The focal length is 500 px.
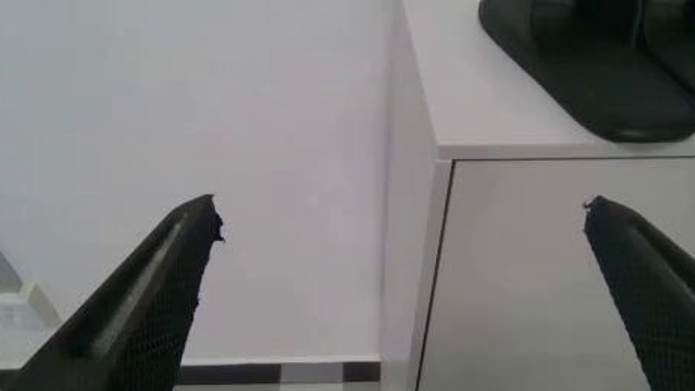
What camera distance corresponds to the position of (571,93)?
0.754 feet

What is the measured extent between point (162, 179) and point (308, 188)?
0.498 ft

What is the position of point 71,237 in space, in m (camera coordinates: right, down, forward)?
(-0.320, 0.049, 0.578)

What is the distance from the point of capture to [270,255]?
1.986 ft

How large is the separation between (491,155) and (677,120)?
84 millimetres

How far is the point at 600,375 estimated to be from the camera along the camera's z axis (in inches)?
13.98

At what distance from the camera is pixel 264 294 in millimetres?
654

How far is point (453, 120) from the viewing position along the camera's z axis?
0.746 feet

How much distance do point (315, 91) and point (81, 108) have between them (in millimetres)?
219

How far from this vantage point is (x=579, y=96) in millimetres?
228

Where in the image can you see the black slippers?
[654,43]

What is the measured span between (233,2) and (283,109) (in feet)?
0.338

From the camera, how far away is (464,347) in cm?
32.1

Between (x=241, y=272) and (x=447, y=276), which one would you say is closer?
(x=447, y=276)

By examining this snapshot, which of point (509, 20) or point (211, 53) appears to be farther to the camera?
point (211, 53)

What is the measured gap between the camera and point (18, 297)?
2.042ft

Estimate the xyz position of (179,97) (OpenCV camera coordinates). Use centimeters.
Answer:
(-15.5, -8.9, 46.7)
